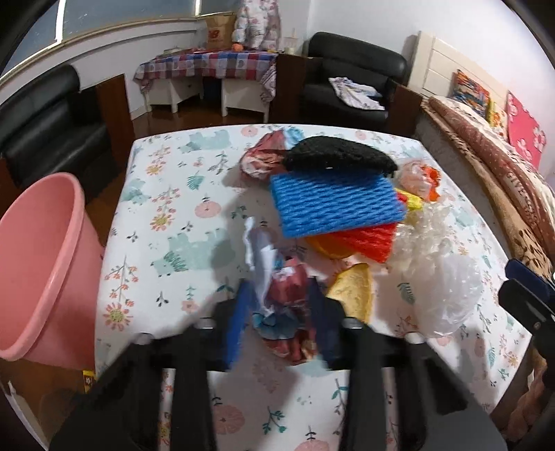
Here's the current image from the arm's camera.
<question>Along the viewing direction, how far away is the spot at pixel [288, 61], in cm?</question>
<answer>98 cm</answer>
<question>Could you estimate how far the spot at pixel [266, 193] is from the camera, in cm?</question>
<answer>21 cm</answer>
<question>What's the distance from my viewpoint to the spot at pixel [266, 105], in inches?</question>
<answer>52 in</answer>
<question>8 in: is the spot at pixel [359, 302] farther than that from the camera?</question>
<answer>no</answer>
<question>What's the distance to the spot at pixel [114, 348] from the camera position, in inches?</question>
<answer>4 in</answer>
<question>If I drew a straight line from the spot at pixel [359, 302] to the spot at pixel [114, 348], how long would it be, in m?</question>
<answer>0.17 m</answer>
